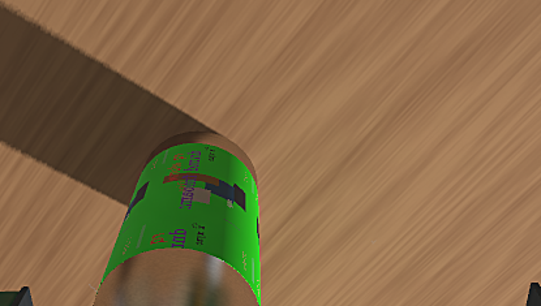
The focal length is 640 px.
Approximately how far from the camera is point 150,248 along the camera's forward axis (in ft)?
0.658

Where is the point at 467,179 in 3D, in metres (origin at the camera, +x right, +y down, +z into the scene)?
(0.093, 0.013, 0.309)

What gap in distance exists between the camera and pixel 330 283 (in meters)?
0.329

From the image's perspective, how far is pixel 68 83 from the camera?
286 millimetres

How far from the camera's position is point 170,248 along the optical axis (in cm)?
19.9

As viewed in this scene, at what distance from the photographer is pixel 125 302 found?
0.180 metres

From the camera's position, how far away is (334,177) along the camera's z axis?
307 mm

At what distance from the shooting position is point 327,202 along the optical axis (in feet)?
1.022

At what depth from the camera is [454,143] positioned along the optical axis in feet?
0.990

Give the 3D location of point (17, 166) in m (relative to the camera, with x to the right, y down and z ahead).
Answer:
(-0.119, 0.007, 0.300)

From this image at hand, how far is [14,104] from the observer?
0.289 m
